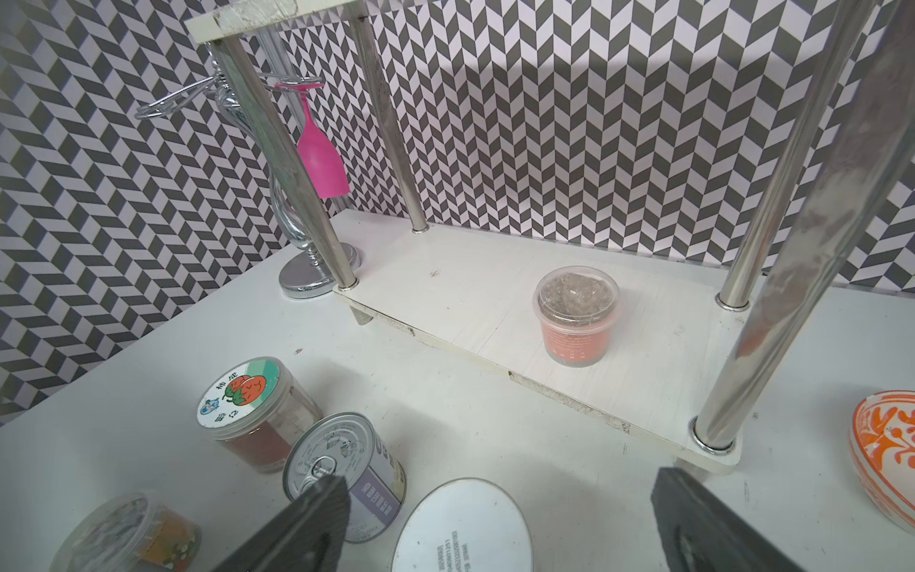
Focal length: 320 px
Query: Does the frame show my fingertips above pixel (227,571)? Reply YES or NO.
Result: YES
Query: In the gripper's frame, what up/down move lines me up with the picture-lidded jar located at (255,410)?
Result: Down: 12.8 centimetres
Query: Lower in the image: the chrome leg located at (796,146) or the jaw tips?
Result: The jaw tips
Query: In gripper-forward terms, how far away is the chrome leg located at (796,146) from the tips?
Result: About 19.5 centimetres
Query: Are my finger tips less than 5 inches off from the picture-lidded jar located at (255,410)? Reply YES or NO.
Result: NO
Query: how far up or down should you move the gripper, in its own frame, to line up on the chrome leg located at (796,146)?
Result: Up: 7.8 centimetres
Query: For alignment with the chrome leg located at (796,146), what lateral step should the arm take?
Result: Right: 22.3 centimetres
